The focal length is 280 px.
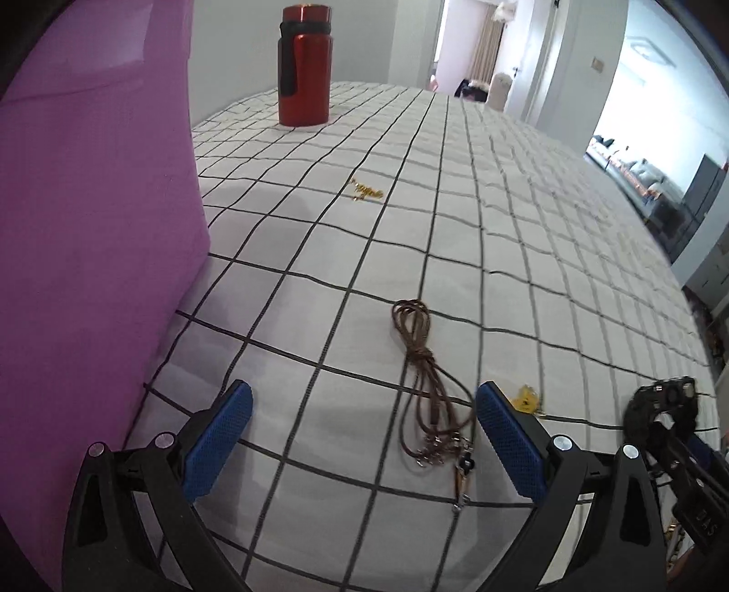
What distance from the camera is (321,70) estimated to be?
0.856 feet

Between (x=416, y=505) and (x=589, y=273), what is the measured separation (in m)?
0.24

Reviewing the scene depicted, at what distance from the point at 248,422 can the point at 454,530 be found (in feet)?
0.33

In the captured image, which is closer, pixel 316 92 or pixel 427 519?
pixel 427 519

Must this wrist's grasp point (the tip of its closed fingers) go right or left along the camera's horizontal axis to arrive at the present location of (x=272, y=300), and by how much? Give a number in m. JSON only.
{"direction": "left", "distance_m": 0.050}

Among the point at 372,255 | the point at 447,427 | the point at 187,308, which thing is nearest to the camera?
the point at 447,427

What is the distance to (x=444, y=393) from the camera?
121 millimetres

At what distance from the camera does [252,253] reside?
16.4cm

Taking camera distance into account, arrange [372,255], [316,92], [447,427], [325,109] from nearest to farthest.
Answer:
[447,427] < [372,255] < [316,92] < [325,109]

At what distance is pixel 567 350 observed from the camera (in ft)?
0.47

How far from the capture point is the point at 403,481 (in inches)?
3.84

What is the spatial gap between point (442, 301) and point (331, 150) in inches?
8.41

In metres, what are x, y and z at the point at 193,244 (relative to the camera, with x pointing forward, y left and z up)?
(0.132, 0.096, 0.034)

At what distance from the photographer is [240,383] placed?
10.3cm

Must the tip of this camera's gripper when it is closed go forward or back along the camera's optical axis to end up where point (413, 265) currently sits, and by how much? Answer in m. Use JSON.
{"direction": "forward", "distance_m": 0.039}

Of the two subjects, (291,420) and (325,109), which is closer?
(291,420)

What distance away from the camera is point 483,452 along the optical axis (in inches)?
4.15

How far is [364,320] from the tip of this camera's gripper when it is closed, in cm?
2.9

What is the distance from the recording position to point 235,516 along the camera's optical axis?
0.08 m

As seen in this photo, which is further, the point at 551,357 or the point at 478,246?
the point at 478,246

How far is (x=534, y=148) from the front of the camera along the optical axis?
410mm

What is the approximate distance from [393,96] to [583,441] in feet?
2.21

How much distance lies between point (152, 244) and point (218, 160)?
0.21 metres

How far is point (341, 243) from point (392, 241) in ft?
0.11

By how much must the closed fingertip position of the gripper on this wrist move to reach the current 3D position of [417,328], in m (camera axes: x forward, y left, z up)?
(0.007, -0.026, 0.023)

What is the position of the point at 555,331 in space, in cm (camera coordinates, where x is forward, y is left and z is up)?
(15.0, -12.3, -1.7)

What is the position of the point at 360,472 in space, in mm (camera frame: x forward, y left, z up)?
(99, 2, -68)
